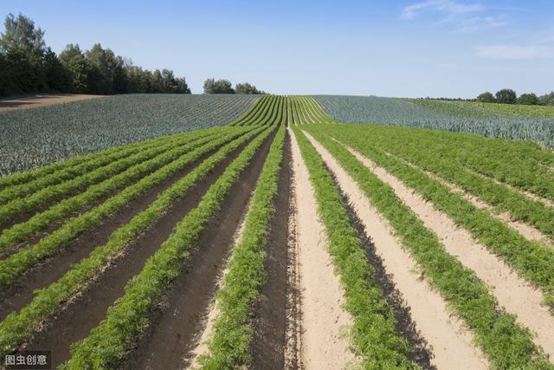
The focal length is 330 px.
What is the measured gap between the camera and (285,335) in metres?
8.85

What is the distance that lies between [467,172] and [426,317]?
10677mm

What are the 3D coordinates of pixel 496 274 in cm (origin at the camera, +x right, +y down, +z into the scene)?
(643, 261, 974)

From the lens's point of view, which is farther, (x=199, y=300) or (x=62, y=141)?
(x=62, y=141)

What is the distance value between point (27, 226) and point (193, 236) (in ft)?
21.7

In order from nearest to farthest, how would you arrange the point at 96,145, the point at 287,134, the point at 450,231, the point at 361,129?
the point at 450,231
the point at 96,145
the point at 361,129
the point at 287,134

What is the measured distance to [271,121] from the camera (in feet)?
234

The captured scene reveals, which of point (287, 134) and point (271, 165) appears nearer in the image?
point (271, 165)

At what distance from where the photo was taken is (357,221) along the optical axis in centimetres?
1536

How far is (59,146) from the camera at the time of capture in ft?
103

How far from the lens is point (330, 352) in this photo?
821 centimetres

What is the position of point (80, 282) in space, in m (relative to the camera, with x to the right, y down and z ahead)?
(-5.86, 2.89, 9.89)

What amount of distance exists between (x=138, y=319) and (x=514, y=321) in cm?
919

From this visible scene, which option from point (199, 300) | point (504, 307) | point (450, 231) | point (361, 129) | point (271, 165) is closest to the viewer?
point (504, 307)

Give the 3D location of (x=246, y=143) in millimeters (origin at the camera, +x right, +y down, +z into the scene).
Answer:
(-3456, -4673, 37375)

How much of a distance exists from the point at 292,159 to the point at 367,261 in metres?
19.8

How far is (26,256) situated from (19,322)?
142 inches

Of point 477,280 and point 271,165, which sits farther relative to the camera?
point 271,165

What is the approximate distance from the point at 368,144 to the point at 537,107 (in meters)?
75.3

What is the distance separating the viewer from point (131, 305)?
28.4 ft

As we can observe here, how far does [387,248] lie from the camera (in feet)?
40.9

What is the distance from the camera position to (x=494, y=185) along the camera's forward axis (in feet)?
47.8

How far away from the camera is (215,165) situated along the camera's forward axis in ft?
81.7
